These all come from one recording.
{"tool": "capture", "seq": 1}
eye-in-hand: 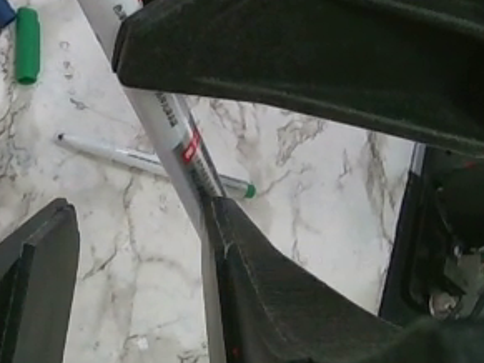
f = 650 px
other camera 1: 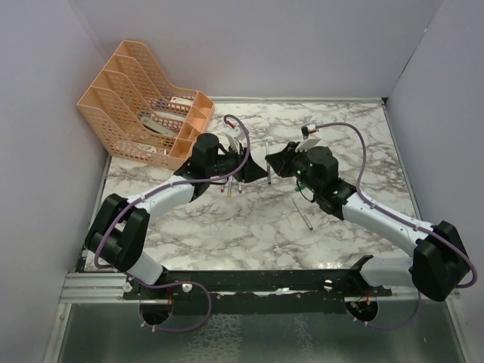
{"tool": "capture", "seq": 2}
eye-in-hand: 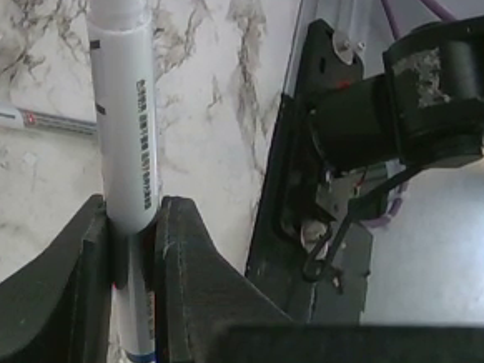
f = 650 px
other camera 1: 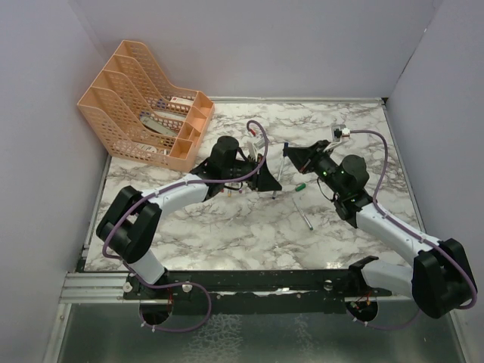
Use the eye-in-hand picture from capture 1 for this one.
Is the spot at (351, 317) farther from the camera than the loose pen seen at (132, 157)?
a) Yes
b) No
b
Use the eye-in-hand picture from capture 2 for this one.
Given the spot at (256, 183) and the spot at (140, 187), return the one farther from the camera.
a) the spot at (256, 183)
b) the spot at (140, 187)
a
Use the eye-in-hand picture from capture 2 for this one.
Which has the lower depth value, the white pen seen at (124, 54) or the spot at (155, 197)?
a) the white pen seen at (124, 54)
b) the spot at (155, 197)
a
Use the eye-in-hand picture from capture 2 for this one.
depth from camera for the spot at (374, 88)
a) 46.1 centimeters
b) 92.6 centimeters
a
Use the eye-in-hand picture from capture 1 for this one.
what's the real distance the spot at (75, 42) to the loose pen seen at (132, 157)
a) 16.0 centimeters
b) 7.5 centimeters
b
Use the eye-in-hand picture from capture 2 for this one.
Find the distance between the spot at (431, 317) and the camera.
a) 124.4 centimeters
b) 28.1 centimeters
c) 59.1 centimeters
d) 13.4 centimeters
c
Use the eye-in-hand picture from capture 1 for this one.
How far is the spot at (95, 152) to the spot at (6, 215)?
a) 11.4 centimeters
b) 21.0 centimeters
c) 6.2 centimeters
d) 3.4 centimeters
c
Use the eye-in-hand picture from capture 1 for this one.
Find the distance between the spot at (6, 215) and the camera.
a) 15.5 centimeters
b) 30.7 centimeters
b
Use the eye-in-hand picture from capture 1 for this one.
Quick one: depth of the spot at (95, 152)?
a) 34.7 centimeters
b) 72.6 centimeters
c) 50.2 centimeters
a
